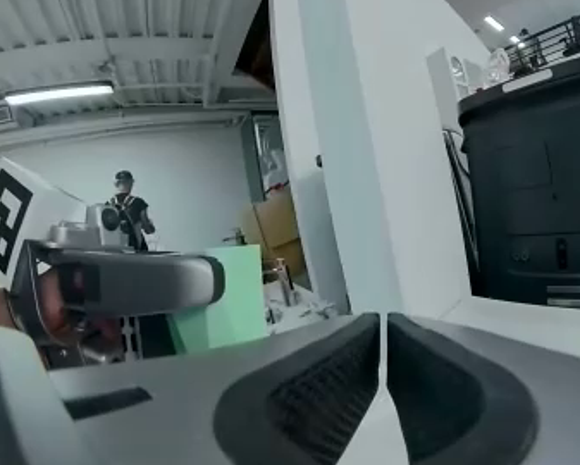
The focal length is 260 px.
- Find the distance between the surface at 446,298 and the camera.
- 0.520m
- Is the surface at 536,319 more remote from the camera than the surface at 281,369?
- yep
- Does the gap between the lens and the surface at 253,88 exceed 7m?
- nope
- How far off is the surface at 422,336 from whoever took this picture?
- 0.082m
